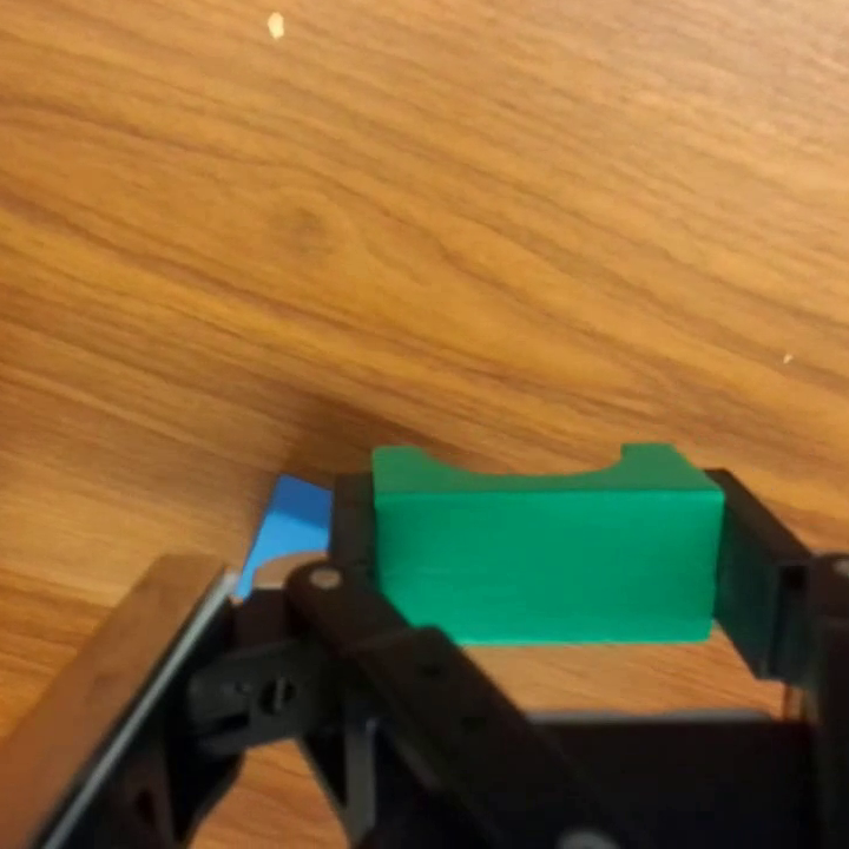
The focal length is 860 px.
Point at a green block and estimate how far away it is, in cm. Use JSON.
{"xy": [564, 558], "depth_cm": 15.4}
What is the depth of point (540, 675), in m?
0.275
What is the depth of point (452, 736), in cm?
8.5
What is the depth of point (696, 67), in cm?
22.6
